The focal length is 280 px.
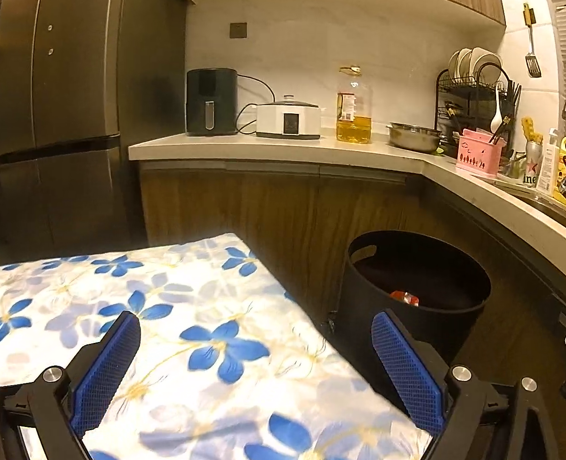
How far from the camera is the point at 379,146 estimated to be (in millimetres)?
1051

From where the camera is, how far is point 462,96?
114.7cm

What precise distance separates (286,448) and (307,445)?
0.019 meters

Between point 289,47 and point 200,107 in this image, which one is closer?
point 200,107

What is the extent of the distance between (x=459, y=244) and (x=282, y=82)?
106.5 cm

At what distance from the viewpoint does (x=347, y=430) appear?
209 millimetres

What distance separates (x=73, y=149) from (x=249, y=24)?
101.6cm

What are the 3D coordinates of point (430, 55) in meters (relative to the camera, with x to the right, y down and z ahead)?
(0.805, -0.917, 1.144)

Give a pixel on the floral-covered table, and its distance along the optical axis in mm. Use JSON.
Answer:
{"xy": [212, 350], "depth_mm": 290}

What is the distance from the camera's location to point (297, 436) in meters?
0.200

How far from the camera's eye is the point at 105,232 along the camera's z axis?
0.827m

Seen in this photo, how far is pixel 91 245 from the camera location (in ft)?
2.775

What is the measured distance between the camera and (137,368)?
0.785ft

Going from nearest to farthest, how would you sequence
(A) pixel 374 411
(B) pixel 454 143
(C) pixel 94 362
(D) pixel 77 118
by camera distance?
1. (C) pixel 94 362
2. (A) pixel 374 411
3. (D) pixel 77 118
4. (B) pixel 454 143

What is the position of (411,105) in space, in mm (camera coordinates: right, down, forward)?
(680, -641, 1264)

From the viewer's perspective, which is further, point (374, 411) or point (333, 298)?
point (333, 298)

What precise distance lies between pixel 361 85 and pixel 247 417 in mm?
1208

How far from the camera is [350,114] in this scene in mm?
1096
